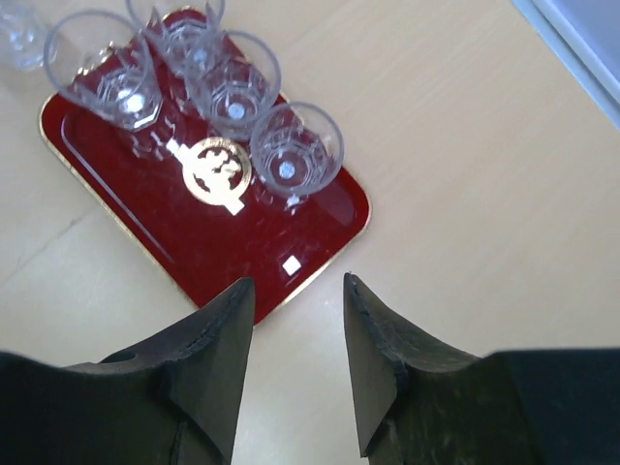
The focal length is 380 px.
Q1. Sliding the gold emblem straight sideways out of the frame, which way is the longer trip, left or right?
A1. Right.

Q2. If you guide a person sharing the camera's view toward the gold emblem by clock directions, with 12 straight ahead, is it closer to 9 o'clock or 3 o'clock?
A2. 9 o'clock.

